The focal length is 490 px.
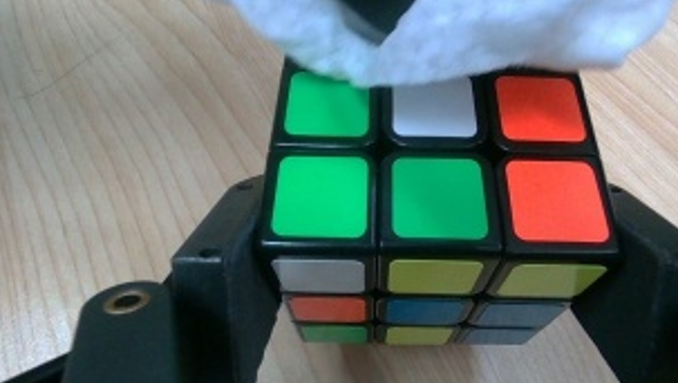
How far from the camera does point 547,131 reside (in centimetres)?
7.3

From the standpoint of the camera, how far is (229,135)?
0.181m

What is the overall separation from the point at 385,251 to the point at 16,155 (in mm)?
162

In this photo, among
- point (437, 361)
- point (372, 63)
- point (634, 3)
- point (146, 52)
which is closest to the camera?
point (634, 3)

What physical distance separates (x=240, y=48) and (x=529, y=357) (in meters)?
0.160

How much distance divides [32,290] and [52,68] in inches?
3.72

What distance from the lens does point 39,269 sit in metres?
0.153

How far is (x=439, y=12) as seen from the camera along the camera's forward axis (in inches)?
2.45

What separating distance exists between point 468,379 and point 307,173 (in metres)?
0.093

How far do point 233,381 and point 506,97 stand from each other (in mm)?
59

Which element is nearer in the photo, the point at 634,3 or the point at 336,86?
the point at 634,3

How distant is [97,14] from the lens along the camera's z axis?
0.709 ft

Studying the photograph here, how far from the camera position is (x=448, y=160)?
0.071m

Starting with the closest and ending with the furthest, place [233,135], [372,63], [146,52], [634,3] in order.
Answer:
[634,3] < [372,63] < [233,135] < [146,52]

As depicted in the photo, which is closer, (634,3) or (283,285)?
(634,3)

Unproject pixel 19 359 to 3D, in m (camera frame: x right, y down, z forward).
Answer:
(-0.087, 0.046, 0.138)

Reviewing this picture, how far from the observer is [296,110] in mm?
77

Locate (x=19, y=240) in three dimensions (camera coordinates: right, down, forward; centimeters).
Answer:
(-9.9, 1.5, 15.8)

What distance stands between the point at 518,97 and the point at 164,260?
11.9 cm

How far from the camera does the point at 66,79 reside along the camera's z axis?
7.67 inches

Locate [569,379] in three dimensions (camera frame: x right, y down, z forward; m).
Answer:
(0.066, 0.054, 0.135)

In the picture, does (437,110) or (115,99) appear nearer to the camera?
(437,110)

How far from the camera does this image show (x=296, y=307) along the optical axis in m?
0.087
